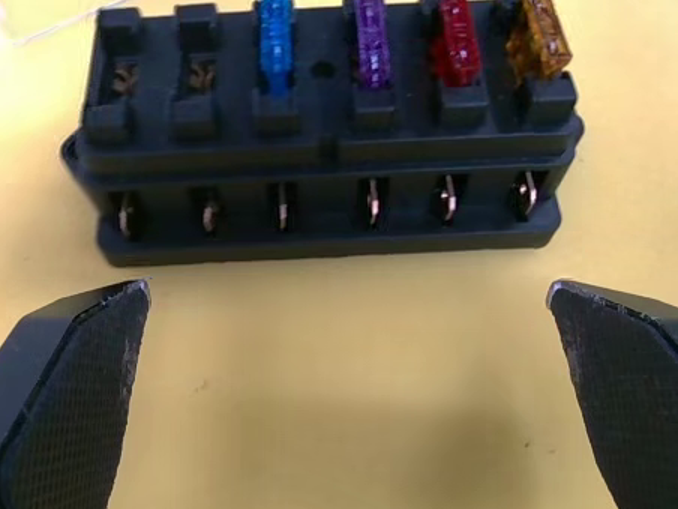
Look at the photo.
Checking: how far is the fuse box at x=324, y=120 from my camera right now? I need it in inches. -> 4.3 inches
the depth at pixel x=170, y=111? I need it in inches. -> 4.0 inches
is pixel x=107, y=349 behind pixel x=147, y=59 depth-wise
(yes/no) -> No
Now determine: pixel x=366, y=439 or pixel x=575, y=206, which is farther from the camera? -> Pixel x=575, y=206
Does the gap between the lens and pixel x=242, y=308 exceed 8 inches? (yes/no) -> No
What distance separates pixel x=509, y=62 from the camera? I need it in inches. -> 4.6 inches
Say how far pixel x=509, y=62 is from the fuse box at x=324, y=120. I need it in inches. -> 1.5 inches
